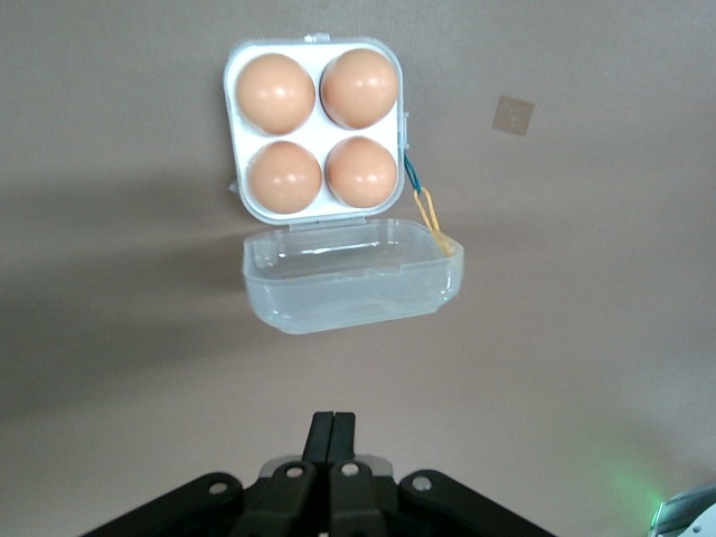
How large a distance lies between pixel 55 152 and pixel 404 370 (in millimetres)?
291

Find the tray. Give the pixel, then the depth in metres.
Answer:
[321,134], 0.252 metres

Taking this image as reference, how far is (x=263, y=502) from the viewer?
102 millimetres

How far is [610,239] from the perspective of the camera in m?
0.377

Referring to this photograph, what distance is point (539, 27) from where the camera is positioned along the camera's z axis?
0.296 metres

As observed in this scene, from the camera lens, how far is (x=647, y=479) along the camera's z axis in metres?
0.523

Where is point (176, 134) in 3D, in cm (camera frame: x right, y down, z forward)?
(-11.3, -8.5, 26.3)

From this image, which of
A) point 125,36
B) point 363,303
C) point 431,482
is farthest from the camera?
point 125,36

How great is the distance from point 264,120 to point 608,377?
0.414 m

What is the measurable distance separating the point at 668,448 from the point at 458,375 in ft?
1.071

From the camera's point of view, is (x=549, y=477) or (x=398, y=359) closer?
(x=398, y=359)

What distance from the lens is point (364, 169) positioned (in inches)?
9.70

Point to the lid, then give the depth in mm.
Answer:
(352, 275), 186 mm

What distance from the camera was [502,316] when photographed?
37.7cm

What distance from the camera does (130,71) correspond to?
0.246 meters

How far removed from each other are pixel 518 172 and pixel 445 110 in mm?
78

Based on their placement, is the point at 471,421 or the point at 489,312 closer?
the point at 489,312

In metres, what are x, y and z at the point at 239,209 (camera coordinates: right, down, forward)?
(-0.081, -0.042, 0.289)

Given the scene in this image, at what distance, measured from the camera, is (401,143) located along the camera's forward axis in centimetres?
26.6
